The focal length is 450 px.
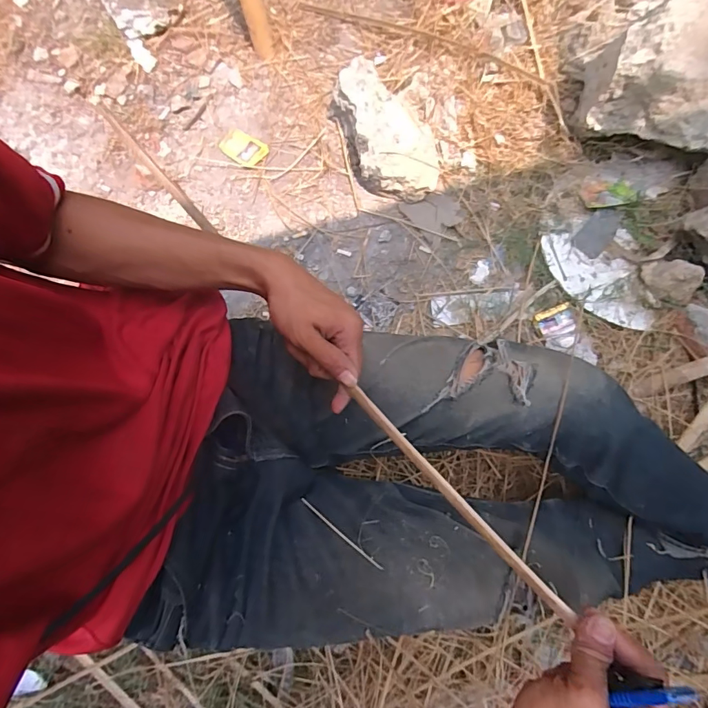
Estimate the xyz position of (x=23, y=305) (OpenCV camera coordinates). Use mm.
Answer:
(-224, -33, 302)

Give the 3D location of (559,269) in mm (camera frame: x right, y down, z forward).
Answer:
(400, -164, 865)

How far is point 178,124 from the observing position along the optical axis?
3.272 feet

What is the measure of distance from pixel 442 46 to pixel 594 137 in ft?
1.334

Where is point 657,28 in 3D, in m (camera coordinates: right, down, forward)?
(0.502, -0.538, 0.737)

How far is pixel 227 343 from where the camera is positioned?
0.483 m

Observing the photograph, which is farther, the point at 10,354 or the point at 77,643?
the point at 77,643

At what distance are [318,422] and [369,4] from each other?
3.546 feet

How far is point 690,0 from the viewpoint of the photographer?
29.89 inches

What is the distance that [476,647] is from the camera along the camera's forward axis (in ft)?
2.176

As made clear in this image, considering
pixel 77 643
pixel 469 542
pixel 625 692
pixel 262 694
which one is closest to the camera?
pixel 625 692

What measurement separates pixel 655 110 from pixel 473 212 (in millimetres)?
342

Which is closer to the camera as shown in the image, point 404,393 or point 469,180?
point 404,393

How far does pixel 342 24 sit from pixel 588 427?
1.050m

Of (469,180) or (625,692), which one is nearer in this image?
(625,692)

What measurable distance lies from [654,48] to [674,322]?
0.456m

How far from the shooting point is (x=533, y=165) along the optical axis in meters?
0.931

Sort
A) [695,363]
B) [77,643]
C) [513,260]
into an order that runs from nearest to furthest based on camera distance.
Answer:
[77,643] → [695,363] → [513,260]

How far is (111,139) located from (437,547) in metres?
1.048

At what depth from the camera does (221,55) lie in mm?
1025

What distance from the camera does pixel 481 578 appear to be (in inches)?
19.98

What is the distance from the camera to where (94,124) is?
98.6cm

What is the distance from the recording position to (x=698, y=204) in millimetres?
818
